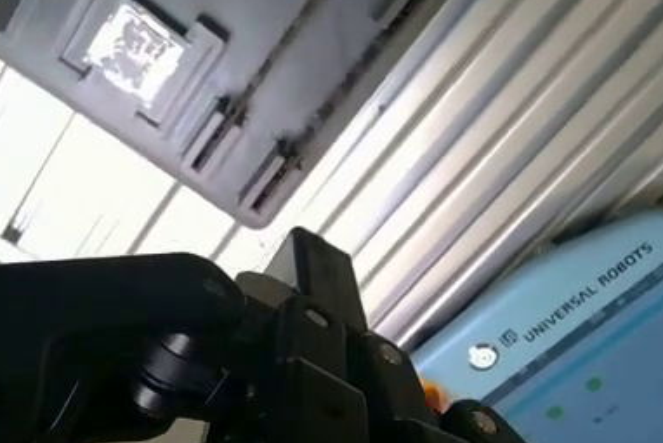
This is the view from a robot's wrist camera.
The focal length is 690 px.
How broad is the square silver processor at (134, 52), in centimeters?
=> Maybe 3.9 centimeters.
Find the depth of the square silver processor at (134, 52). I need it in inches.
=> Maybe 12.6 inches.
